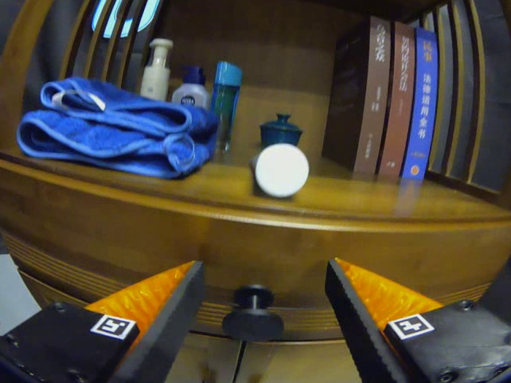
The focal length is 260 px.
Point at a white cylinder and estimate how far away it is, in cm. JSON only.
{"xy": [281, 170], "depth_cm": 17.6}
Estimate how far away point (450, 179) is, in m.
0.30
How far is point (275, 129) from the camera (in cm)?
38.2
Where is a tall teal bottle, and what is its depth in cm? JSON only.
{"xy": [226, 103], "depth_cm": 35.4}
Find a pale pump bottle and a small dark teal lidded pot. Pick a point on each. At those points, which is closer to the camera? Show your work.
Pale pump bottle: pixel (156, 70), depth ≈ 34.6 cm
Small dark teal lidded pot: pixel (280, 130), depth ≈ 38.2 cm
Compare the depths: 34.6 < 38.2
Closer: pale pump bottle
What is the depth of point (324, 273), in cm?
14.4
